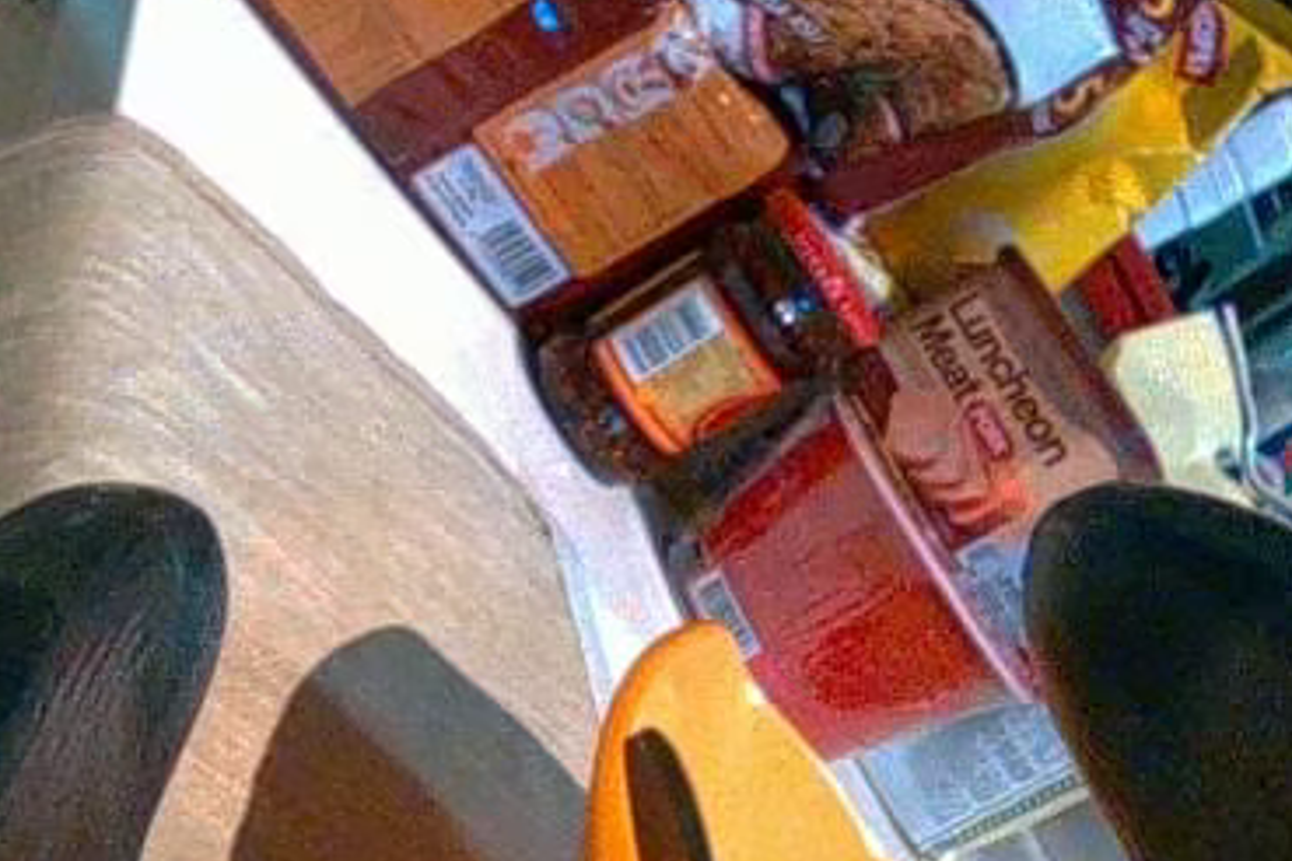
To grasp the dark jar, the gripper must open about 62 mm.
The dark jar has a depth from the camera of 468 mm.
